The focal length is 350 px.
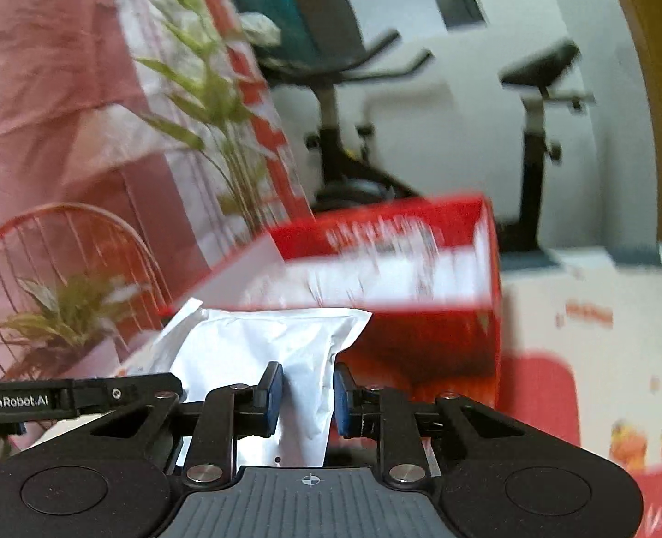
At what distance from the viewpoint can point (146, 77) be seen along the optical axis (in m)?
0.53

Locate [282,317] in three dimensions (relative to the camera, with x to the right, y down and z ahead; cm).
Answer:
(-2.4, 2.4, 17.0)

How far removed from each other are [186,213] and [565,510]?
2.281ft

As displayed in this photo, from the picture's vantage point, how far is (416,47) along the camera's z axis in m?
0.95

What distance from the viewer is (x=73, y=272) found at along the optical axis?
1.400ft

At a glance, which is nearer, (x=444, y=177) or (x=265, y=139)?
(x=265, y=139)

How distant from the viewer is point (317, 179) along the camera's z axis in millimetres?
1034

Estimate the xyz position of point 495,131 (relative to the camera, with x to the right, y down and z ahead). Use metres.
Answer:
(0.532, -0.446, 0.957)

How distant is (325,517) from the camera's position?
4.7 cm

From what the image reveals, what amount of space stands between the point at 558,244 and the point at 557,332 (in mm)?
933

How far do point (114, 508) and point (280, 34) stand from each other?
1.57 meters

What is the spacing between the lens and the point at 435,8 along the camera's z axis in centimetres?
94.0

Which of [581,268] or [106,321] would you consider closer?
[581,268]

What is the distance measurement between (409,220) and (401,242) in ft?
0.10

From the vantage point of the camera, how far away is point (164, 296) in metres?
0.58

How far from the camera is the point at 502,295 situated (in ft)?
1.27
